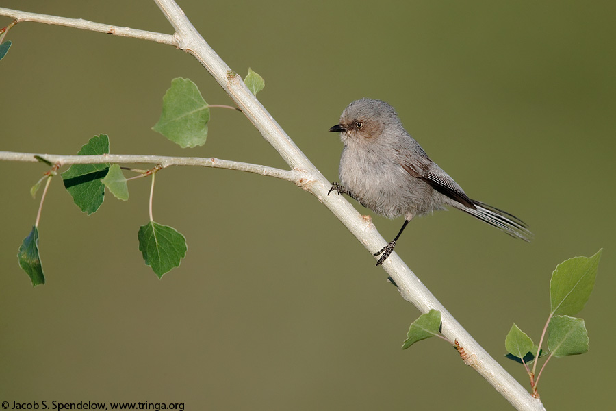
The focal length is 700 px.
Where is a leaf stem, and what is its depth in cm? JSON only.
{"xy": [541, 344], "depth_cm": 29.5}
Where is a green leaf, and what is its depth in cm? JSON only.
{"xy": [88, 177], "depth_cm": 30.6}
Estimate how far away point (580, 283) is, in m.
0.29
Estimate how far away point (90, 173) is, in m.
0.30
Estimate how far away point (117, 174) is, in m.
0.29
